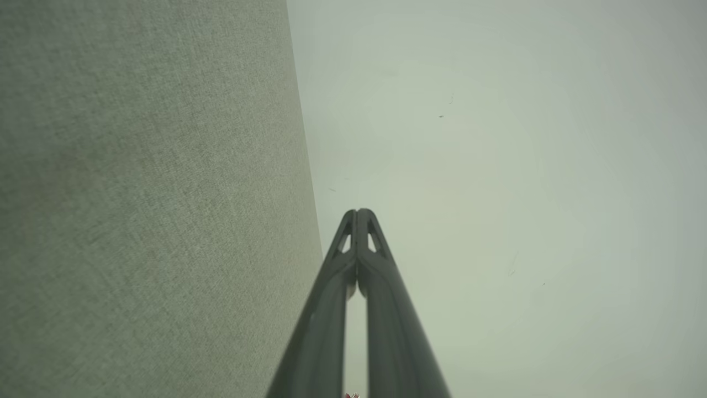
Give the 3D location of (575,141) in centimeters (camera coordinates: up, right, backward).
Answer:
(9.7, 31.4, -36.9)

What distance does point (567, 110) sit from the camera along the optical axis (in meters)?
0.358

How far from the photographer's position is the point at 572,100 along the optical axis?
353 mm

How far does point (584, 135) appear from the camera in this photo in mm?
367

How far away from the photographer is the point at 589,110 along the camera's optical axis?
1.167 feet

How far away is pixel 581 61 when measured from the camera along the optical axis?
1.115ft

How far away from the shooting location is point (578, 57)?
1.114ft

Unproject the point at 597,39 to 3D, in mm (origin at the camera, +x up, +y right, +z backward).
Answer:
(225, 320, -333)

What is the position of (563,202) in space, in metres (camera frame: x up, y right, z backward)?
(0.011, 0.313, -0.393)

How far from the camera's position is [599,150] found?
0.367 m

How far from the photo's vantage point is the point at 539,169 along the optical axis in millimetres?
395

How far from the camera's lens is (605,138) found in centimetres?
36.1
